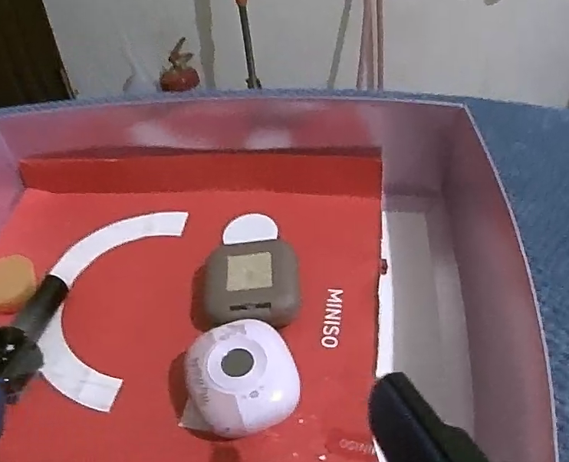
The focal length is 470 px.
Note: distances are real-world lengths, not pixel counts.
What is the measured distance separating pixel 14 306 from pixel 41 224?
7.8 centimetres

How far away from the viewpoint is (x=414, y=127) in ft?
0.859

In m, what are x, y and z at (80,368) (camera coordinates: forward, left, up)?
(0.213, 0.100, -0.070)

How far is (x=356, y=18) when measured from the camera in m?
1.304

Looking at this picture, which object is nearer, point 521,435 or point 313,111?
point 521,435

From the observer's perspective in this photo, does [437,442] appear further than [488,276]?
No

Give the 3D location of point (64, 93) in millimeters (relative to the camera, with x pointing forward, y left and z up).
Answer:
(1502, 771, 506)

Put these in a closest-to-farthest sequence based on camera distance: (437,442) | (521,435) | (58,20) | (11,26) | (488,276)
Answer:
(437,442) < (521,435) < (488,276) < (11,26) < (58,20)

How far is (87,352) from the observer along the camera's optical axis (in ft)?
0.725

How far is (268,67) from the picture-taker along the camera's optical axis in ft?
4.768

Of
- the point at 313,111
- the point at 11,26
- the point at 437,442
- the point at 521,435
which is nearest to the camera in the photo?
the point at 437,442

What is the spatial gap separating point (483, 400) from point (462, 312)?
0.184 ft

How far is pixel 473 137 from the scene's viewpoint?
229mm

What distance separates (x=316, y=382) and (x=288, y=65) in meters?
1.370

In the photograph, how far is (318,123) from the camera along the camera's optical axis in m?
0.268

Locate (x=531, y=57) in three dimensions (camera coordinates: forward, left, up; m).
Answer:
(1.301, -0.825, 0.551)

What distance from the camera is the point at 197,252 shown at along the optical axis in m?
0.271

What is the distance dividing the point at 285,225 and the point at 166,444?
0.142 m

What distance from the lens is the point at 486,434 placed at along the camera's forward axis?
0.562 feet

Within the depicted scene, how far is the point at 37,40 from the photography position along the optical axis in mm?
1294

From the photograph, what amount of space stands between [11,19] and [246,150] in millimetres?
1295

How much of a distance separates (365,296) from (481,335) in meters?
0.064

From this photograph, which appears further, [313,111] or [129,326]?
[313,111]
